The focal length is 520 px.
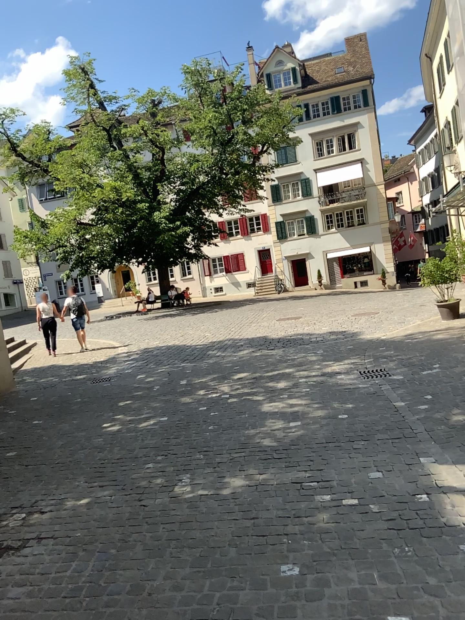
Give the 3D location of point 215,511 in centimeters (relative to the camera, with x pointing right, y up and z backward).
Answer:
(-11, -130, -331)

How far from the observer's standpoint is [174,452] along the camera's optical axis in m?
4.55

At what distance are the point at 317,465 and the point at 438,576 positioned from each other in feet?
5.05

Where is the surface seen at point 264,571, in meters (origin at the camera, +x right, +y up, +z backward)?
(0.15, -1.32, -2.59)

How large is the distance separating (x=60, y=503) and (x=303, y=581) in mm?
2017

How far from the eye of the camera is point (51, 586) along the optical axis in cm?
269

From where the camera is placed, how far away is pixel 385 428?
4.52m

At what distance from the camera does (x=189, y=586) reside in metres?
2.55

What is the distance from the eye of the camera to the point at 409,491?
129 inches

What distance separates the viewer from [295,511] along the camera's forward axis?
10.5 ft

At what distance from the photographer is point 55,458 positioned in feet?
15.6

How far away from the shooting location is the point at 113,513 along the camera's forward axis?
346cm

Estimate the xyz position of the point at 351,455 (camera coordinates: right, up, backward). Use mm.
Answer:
(914, -1142, -4008)

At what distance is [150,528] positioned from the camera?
3.18 metres
